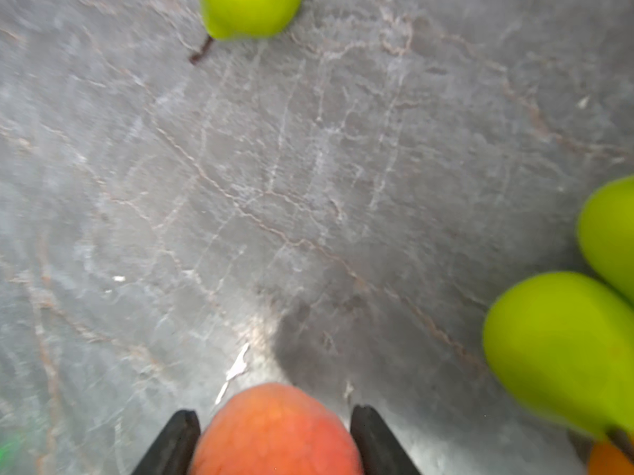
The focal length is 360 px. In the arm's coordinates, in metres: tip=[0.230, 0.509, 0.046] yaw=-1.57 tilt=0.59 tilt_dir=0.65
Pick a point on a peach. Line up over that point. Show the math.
Peach: at (275, 462)
Spot straight below the gripper: (269, 426)
Offset right in the picture ≈ 0.010 m
Offset up in the picture ≈ 0.006 m, after correcting for the viewing angle (in raw pixels, the point is below the landing spot)
Picture right, in the arm's axes = (cos(yaw), sin(yaw)) = (cos(-1.57), sin(-1.57)) = (0.001, -1.000)
Picture up, in the arm's axes = (-sin(yaw), cos(yaw)) = (1.000, 0.001)
Move = offset right · picture right + offset up · picture up = 0.010 · (0.001, -1.000) + 0.006 · (1.000, 0.001) = (0.006, -0.010) m
New position = tip + move = (0.230, 0.509) + (0.006, -0.010) = (0.236, 0.499) m
Length of the move = √(0.006² + (-0.010)²) = 0.012 m
Already lined up (within 0.02 m)? 0.012 < 0.02, so yes
